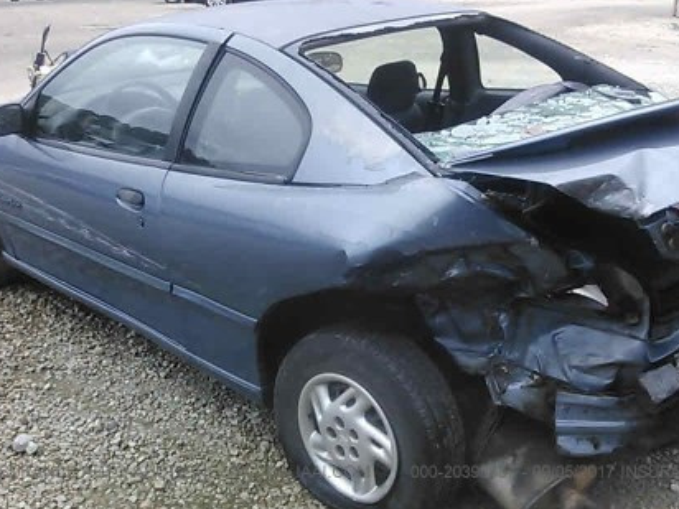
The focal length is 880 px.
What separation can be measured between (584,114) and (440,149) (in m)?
0.84

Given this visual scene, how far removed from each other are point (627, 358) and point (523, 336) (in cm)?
31

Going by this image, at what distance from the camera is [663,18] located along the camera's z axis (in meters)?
24.6

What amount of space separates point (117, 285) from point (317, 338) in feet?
3.74

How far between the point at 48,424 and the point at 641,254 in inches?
95.1

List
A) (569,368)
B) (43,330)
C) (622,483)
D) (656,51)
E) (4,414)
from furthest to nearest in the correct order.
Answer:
(656,51), (43,330), (4,414), (622,483), (569,368)

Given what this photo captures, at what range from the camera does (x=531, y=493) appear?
264 centimetres

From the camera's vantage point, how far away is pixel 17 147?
164 inches

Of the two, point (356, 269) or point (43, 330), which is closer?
point (356, 269)

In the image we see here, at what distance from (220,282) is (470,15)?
1697mm

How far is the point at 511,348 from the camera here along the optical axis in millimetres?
2599

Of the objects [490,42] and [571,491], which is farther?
[490,42]

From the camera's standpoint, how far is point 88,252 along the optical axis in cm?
374

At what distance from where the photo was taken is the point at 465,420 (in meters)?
2.86

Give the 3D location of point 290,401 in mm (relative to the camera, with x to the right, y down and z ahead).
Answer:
(-165, 502, 3010)

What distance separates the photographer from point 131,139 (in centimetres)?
360

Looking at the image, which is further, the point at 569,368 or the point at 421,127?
the point at 421,127

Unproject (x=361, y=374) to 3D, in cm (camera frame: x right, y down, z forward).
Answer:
(7, 38, 273)

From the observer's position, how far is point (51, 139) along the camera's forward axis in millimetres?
3992

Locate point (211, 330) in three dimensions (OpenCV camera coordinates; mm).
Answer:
(-465, 278, 3244)

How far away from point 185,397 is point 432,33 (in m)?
1.90

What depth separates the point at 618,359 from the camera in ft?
7.91

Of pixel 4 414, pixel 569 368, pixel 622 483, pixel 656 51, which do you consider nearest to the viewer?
pixel 569 368
